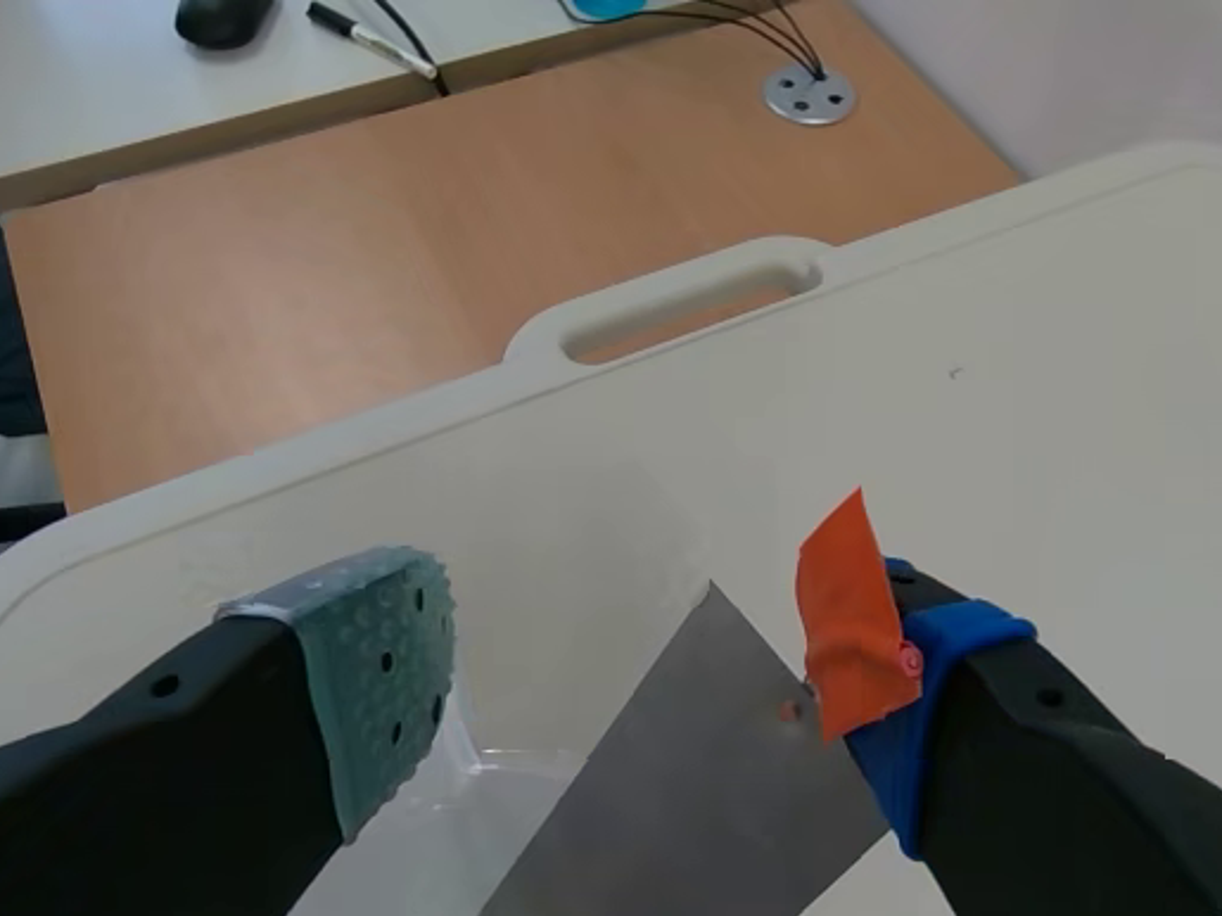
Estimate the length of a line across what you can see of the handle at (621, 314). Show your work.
Physical span ≈ 13.0 cm
Edge pixels: (508, 349), (828, 251)
Apparent span = √((828 - 508)² + (349 - 251)²) = 335 px
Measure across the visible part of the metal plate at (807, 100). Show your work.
Physical span ≈ 7.6 cm
Edge pixels: (764, 87), (855, 105)
Apparent span = √((855 - 764)² + (105 - 87)²) = 93 px
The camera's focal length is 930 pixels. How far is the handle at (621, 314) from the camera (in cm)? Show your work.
Depth = focal length × physical span / apparent span = 930 × 13.0 / 335 = 36.1 cm
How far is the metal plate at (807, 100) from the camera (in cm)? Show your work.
Depth = focal length × physical span / apparent span = 930 × 7.6 / 93 = 76.0 cm
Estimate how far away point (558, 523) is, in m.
0.298
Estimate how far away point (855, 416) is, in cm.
32.6
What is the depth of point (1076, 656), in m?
0.288
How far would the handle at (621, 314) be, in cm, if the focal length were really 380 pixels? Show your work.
Depth = focal length × physical span / apparent span = 380 × 13.0 / 335 = 14.7 cm
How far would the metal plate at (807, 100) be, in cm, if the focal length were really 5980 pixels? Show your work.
Depth = focal length × physical span / apparent span = 5980 × 7.6 / 93 = 488.7 cm
